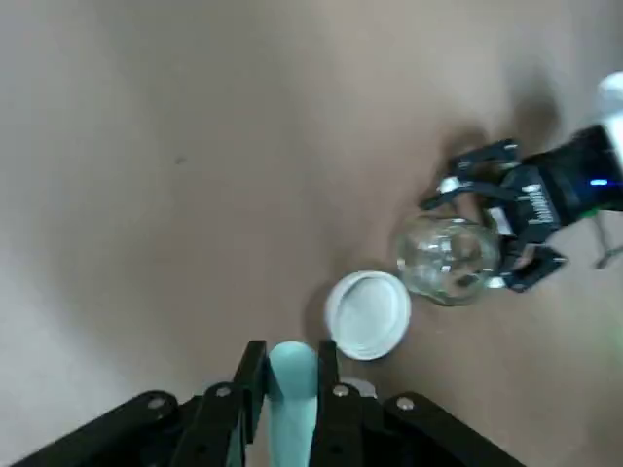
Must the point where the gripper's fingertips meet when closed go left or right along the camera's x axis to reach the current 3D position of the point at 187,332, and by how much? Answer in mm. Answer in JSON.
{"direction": "left", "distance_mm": 94}

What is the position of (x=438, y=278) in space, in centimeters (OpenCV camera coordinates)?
(11.8, 3.8, 35.5)

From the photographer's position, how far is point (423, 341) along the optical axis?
1.319ft

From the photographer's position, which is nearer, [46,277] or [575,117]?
[46,277]

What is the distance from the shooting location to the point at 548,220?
0.348 m

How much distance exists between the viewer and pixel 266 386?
143 mm

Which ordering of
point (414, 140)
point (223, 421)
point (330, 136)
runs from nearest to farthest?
point (223, 421), point (330, 136), point (414, 140)

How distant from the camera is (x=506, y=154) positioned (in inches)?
14.34

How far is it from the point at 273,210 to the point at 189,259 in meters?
0.080

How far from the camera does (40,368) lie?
0.270m

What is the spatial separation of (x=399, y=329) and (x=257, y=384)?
26.2 cm

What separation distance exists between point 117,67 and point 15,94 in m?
0.068

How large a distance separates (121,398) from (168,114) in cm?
22.4

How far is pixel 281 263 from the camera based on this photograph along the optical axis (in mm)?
334

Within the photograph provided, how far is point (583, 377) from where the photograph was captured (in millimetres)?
514

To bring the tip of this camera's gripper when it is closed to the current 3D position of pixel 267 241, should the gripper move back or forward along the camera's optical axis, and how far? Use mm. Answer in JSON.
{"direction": "forward", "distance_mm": 172}

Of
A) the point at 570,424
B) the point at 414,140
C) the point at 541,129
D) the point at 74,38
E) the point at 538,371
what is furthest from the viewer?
the point at 570,424

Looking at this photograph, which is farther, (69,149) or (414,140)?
(414,140)

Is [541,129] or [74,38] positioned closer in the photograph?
[74,38]

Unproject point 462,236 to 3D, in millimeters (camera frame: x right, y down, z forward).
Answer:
(143, -2, 360)

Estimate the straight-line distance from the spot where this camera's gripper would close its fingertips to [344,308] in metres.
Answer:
0.195

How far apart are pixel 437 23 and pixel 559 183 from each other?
197 millimetres

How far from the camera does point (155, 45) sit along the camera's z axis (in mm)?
282

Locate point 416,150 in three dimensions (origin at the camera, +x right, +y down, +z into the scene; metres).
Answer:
(0.104, -0.089, 0.380)

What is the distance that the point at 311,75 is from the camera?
0.332 m

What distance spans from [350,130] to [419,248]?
0.421 feet

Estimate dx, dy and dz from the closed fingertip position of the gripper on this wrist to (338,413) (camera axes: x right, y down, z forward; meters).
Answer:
(0.015, -0.006, -0.059)
